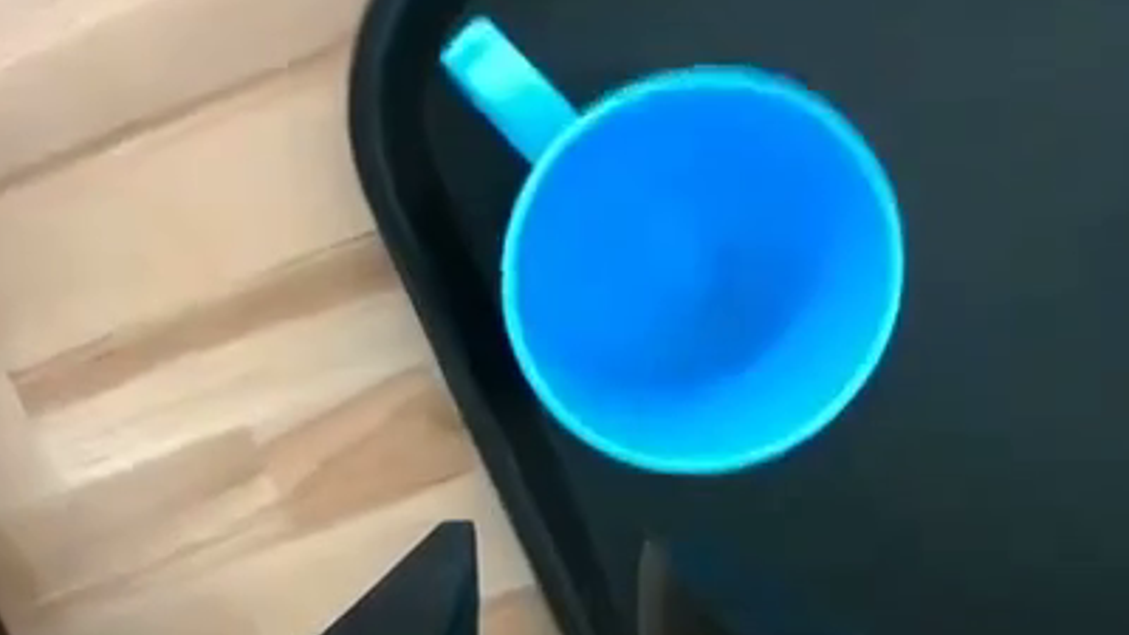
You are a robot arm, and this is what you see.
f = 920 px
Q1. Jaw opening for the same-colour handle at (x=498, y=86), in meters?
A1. I'd put it at 0.015 meters.

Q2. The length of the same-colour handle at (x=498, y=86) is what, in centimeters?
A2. That's around 3.1 centimeters.

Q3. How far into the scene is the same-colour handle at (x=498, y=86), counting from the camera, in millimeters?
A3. The depth is 200 millimeters.

